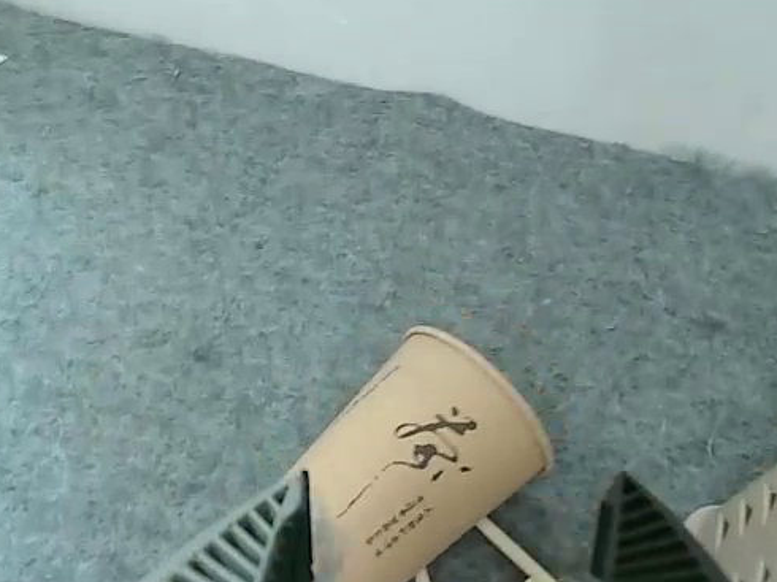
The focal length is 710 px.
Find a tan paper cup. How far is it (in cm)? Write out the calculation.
Location: (436, 441)
Opposite edges: (350, 401), (459, 537)
Size in pixels = √((459 − 350)² + (537 − 401)²) = 174 px
True size ≈ 5.9 cm
Depth = focal length × true size / size in pixels = 710 × 5.9 / 174 = 24.1 cm
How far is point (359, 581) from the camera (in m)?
0.220
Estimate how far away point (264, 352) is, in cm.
30.5
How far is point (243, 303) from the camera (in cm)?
31.7
